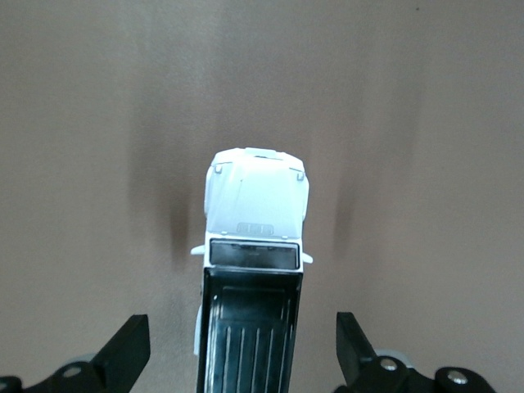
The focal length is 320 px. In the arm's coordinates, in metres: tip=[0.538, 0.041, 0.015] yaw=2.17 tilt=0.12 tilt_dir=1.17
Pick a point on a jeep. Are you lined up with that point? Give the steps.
Jeep: at (252, 286)
Spot straight below the gripper: (244, 320)
Gap right in the image ≈ 0.004 m
Gap up in the image ≈ 0.034 m
Image right, in the arm's axes = (cos(yaw), sin(yaw)) = (cos(2.17), sin(2.17)) = (-0.564, 0.826)
Image up, in the arm's axes = (-sin(yaw), cos(yaw)) = (-0.826, -0.564)
Move = gap right × image right + gap up × image up = 0.004 × (-0.564, 0.826) + 0.034 × (-0.826, -0.564) = (-0.030, -0.016) m
Goal = tip + move = (0.538, 0.041) + (-0.030, -0.016) = (0.508, 0.025) m
Length of the move = √((-0.030)² + (-0.016)²) = 0.034 m
Lined up (within 0.02 m)? 0.034 ≥ 0.02, so no
